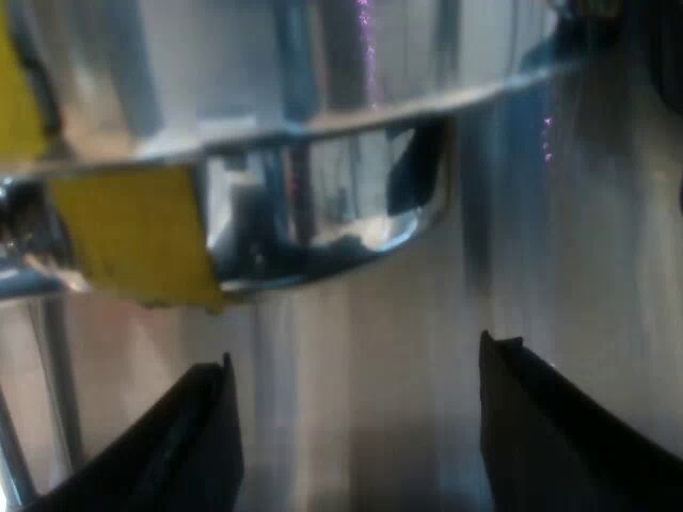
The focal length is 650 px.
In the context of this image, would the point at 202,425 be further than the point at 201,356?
No

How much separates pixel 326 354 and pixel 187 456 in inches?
3.49

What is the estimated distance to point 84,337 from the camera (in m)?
0.180

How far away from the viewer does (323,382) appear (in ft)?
0.595

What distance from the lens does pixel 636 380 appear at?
17.8cm

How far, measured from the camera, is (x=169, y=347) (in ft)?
0.592

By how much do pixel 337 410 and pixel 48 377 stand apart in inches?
3.21

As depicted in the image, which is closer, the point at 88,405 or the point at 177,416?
the point at 177,416

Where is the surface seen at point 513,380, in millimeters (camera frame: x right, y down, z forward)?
(26, 18, 103)

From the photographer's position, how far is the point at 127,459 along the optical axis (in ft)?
0.270

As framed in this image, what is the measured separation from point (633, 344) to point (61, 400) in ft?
0.520

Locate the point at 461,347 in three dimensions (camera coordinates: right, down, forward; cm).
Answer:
(3.0, 2.2, 17.7)

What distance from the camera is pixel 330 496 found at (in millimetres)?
191

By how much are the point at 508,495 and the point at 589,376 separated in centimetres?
7.8

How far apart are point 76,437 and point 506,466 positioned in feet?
0.435

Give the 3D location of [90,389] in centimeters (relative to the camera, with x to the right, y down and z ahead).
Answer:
(-7.3, 3.4, 18.5)

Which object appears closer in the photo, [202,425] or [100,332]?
[202,425]

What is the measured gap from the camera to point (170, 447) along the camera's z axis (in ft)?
0.289

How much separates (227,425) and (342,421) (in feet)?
0.250

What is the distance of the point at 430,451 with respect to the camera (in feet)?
0.609

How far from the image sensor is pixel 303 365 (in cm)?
18.1
